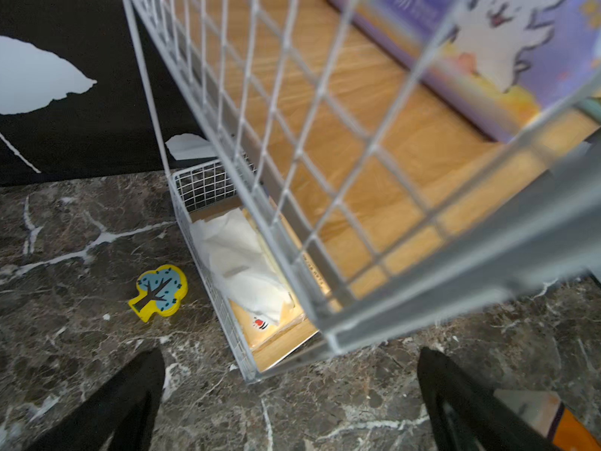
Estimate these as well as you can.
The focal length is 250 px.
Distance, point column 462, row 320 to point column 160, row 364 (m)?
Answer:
0.396
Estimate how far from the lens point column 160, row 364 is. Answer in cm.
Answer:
9.5
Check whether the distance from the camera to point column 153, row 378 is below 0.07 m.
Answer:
no
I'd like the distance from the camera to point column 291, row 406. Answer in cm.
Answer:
26.1
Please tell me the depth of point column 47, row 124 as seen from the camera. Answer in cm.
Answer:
27.8
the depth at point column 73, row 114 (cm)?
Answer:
28.1
